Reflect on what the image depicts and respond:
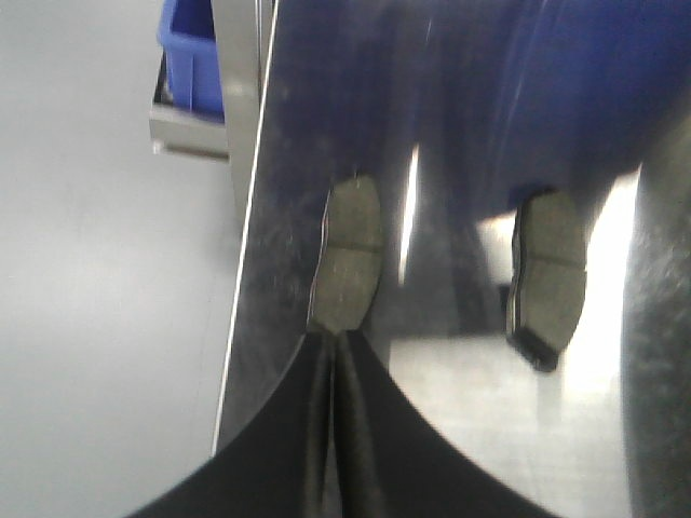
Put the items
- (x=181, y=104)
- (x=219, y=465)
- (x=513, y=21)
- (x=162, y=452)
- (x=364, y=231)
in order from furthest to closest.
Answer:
(x=162, y=452)
(x=181, y=104)
(x=513, y=21)
(x=364, y=231)
(x=219, y=465)

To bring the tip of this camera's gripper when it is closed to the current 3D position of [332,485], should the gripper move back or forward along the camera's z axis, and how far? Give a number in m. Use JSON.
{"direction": "forward", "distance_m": 0.129}

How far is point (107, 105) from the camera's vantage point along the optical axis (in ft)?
4.221

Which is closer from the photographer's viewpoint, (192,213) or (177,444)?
(177,444)

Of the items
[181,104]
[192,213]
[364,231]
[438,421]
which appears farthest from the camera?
[192,213]

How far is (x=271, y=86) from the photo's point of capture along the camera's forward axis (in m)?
0.344

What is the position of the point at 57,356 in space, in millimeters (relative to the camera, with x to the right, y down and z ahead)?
(-514, 226, 995)

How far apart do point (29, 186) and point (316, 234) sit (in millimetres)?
1059

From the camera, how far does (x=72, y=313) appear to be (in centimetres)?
102.5

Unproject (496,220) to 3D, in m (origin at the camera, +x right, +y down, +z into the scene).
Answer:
(0.097, -0.009, 0.320)

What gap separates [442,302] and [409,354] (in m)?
0.035

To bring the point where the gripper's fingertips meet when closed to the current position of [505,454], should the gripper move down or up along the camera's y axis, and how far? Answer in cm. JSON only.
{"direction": "down", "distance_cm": 7.9}

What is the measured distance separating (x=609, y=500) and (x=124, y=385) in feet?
2.969

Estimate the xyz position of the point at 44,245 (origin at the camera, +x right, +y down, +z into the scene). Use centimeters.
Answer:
(-57.7, 2.1, 106.7)

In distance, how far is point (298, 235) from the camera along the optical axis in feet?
0.984

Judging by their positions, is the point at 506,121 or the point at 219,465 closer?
the point at 219,465

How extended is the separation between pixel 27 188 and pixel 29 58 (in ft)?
1.293

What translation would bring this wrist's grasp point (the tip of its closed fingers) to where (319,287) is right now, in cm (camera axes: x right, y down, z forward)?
(-0.8, -0.2, 16.0)

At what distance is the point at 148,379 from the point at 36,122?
681mm

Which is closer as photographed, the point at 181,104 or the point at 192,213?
the point at 181,104

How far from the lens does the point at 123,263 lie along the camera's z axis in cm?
106.6

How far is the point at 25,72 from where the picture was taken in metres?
1.298

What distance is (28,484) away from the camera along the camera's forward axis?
0.916 metres

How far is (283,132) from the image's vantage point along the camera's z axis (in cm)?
33.0

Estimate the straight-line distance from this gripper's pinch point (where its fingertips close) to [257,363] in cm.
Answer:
15.7

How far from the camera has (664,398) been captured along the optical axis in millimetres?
287

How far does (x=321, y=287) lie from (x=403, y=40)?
0.649ft
